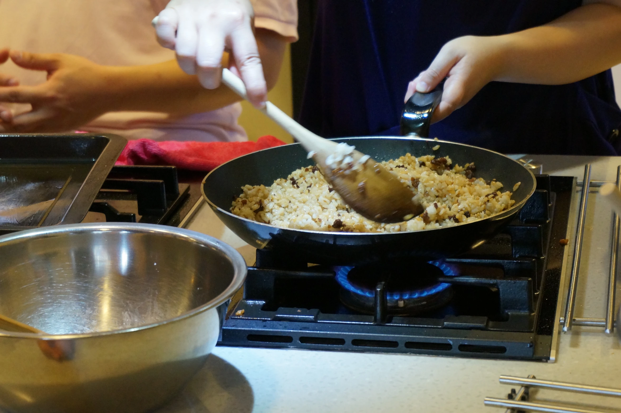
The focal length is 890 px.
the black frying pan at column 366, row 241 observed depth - 64.6 centimeters
